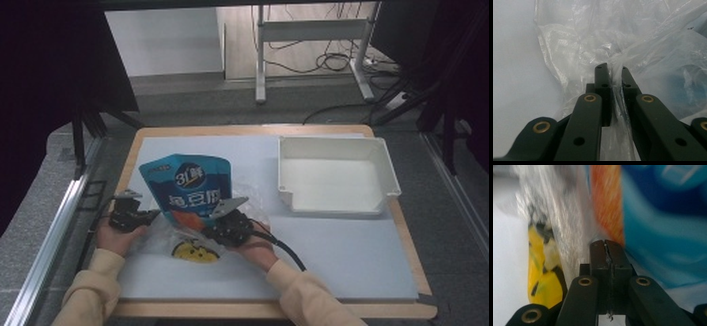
**Question:** So how far is the surface at [504, 320] from the surface at [633, 301]? [mm]
**Answer:** 104

**Question:** Order the surface at [510, 314] and the surface at [656, 294] by distance to the camera: which is closest?
**Answer:** surface at [656, 294]

**Question:** distance camera the surface at [505, 236]
[mm]
**Answer:** 161

**Question:** How far off is the surface at [503, 258] from the surface at [510, 314]? [mm]
**Answer:** 52

**Question:** Could you work out the distance between the surface at [656, 294] and the surface at [505, 236]? [mm]
**Answer:** 152

**Question:** Looking at this photo, is the surface at [503, 258] or the surface at [504, 320] farther from where the picture was taken?
**Answer:** surface at [503, 258]

**Question:** In this image, which is closer: the surface at [633, 301] or the surface at [519, 303]?
**Answer:** surface at [633, 301]

